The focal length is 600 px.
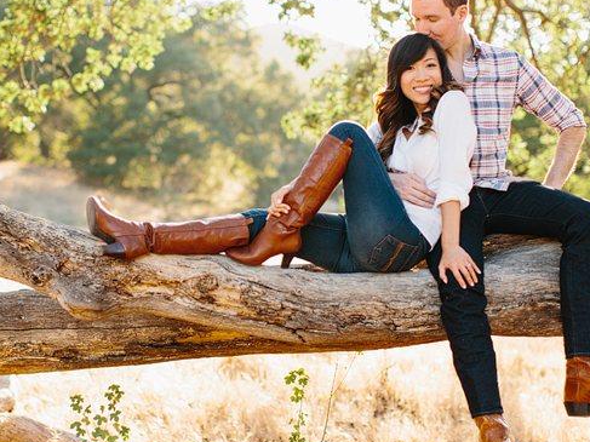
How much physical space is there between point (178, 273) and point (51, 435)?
5.60 ft

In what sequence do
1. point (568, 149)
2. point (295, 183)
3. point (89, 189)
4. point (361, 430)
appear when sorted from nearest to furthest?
point (295, 183)
point (568, 149)
point (361, 430)
point (89, 189)

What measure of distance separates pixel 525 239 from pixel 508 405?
2289mm

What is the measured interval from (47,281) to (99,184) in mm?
26641

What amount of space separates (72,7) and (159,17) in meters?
1.13

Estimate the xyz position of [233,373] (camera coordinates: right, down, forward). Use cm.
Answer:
(-56, 138, 546)

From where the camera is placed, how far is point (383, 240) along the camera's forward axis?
2785 mm

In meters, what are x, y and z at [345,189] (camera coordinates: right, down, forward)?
(0.24, -0.15, 2.87)

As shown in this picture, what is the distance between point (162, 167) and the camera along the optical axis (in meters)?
28.9

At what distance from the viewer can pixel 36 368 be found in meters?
2.96

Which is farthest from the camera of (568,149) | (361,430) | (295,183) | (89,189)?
(89,189)

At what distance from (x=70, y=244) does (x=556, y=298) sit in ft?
7.27

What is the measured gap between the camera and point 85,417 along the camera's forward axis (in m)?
3.05

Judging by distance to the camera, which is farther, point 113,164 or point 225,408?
point 113,164

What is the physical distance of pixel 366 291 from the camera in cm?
275

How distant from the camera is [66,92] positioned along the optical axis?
22.6 ft

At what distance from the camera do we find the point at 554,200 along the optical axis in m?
2.84

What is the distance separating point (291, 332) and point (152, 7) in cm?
541

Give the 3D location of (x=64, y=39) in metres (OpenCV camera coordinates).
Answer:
(-2.46, -1.94, 6.36)

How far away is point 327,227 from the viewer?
307 cm

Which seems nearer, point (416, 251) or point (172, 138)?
point (416, 251)

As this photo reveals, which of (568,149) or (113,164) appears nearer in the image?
(568,149)

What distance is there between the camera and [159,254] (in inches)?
107
